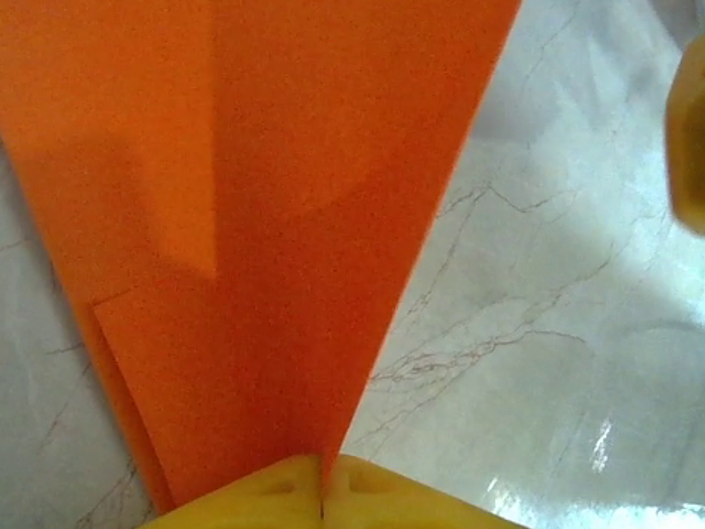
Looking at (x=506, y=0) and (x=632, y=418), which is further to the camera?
(x=632, y=418)

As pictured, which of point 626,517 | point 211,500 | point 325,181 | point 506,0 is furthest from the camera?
point 626,517

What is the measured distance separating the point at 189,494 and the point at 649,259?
17.9cm

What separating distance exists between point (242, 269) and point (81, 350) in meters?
0.025

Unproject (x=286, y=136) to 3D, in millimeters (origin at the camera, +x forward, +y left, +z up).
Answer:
(93, 10, 20)

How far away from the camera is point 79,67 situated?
0.075m

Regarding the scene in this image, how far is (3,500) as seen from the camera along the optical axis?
0.068m

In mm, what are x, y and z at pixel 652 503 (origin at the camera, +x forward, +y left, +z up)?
(189, -93, -74)

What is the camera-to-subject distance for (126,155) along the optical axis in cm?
7.9

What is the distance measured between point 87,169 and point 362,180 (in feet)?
0.146

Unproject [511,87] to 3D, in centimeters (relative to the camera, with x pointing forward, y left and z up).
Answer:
(15.8, -4.1, 4.6)

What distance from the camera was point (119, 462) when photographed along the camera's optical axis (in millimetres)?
78

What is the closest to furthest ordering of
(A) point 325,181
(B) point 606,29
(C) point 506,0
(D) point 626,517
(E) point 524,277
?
(A) point 325,181 < (C) point 506,0 < (E) point 524,277 < (D) point 626,517 < (B) point 606,29

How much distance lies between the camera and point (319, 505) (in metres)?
0.074

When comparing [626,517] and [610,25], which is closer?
[626,517]

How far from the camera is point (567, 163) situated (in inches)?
6.89

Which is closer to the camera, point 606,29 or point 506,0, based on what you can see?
point 506,0

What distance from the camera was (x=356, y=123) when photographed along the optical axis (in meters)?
0.101

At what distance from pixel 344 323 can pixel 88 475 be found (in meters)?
0.044

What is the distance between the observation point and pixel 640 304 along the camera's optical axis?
0.199 m

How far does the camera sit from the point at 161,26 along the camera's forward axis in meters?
0.081

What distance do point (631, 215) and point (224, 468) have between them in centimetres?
16.7
